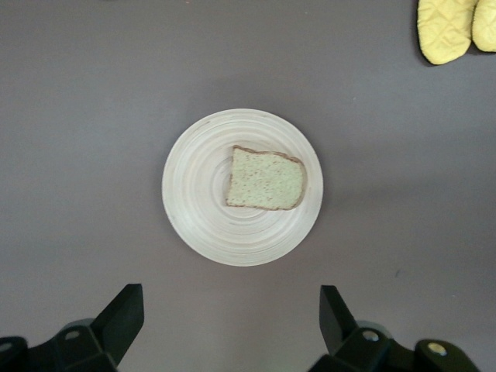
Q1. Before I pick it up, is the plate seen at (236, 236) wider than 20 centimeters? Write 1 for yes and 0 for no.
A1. 1

